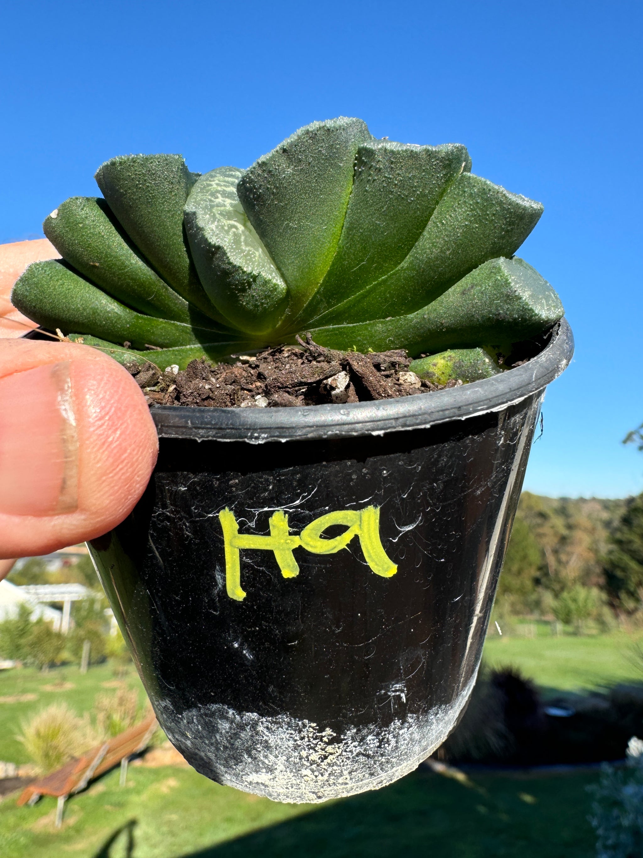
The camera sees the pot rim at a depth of 8.8 cm.
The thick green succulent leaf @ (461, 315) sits 10.3 cm from the camera.
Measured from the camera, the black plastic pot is 9.6 cm away.
